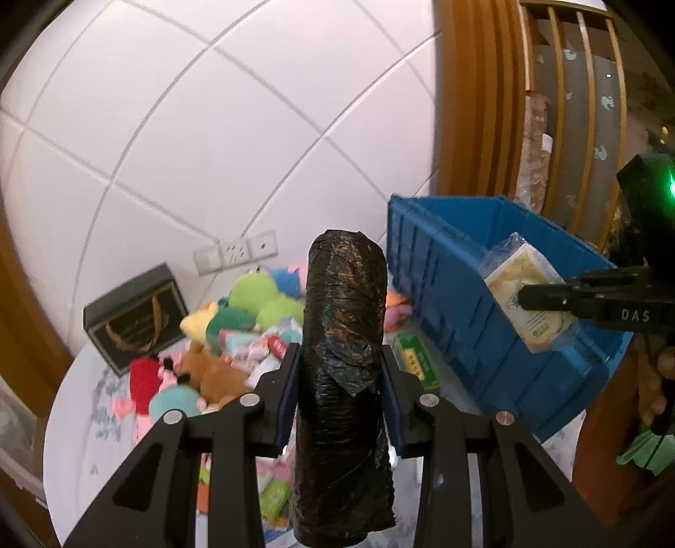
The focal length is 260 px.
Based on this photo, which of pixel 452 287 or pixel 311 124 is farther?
pixel 311 124

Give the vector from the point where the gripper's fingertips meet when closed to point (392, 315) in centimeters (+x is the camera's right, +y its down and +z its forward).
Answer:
(13.6, 3.7, 48.3)

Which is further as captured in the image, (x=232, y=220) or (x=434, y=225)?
(x=232, y=220)

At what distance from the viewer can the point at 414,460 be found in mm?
367

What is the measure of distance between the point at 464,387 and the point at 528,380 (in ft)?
0.80

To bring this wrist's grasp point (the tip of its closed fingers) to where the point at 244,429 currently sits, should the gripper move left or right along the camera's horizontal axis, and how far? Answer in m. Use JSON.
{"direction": "left", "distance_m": 0.027}

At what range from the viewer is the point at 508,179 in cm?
91.7

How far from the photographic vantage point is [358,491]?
7.7cm

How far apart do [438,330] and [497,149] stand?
84.0 cm

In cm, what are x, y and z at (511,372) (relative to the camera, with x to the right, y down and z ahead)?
(25.5, 12.7, 29.9)

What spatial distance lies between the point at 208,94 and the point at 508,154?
114.5cm

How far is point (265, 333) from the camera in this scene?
505mm

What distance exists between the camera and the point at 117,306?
44.2cm

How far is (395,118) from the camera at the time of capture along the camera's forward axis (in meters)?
0.72

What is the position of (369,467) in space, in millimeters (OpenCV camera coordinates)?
(13, 73, 85)

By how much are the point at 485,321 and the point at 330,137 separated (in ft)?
2.09

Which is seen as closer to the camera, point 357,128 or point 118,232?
point 118,232

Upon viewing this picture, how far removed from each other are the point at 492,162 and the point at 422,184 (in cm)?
33.8

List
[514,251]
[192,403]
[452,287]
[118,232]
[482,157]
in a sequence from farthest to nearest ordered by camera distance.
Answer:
[482,157] → [118,232] → [452,287] → [192,403] → [514,251]

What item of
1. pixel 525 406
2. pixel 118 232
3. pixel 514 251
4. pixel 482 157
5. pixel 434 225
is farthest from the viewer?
pixel 482 157

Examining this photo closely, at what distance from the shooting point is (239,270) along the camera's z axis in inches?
29.82

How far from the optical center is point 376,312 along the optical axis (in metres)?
0.12

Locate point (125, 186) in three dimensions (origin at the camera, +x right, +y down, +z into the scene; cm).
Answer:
(-55.0, -25.8, 46.8)

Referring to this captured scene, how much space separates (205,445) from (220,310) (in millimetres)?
538

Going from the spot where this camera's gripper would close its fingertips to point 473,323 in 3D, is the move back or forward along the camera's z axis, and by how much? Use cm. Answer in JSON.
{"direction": "forward", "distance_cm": 24.6}

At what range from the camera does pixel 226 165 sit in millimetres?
587

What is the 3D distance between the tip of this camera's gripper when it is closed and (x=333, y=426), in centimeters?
4.6
